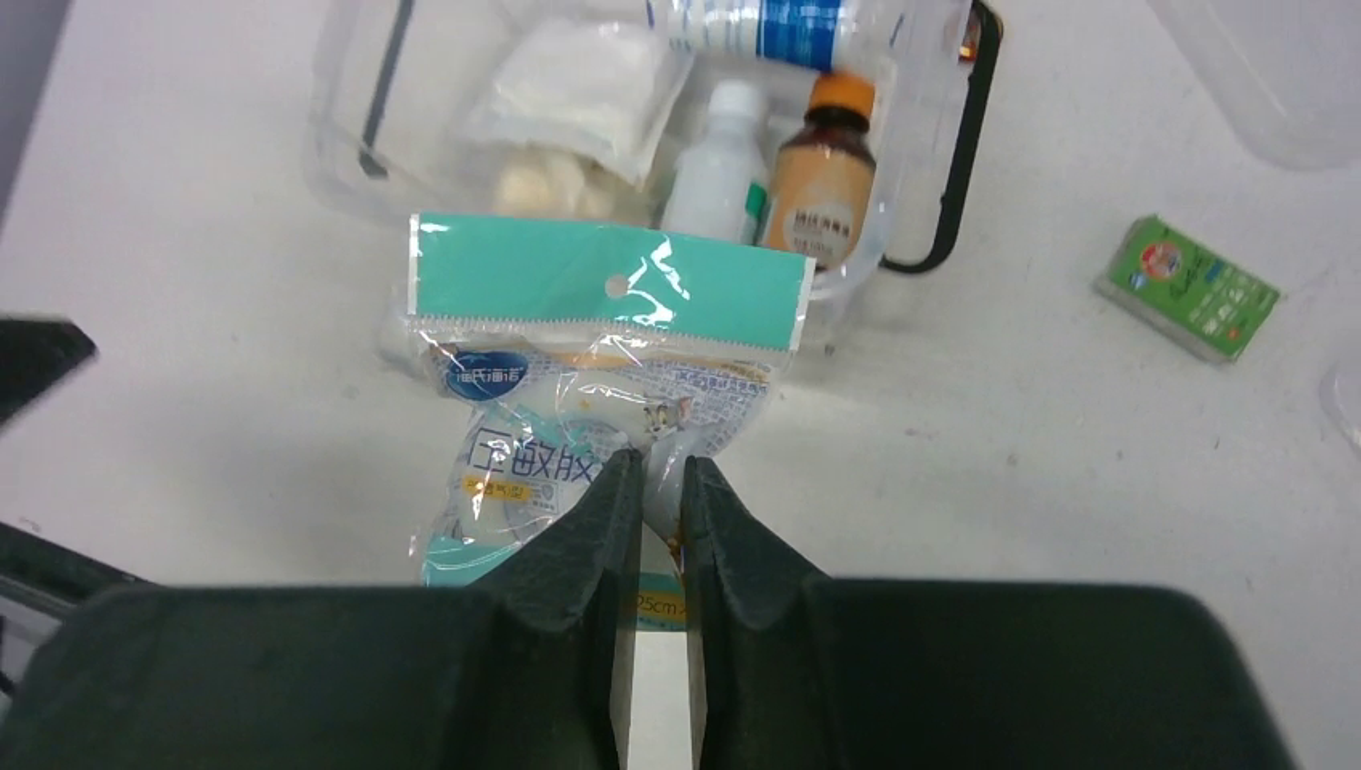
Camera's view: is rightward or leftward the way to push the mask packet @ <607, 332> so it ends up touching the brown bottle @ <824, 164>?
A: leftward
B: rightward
B

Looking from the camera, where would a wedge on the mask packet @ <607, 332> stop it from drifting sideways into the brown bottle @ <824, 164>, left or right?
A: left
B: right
B

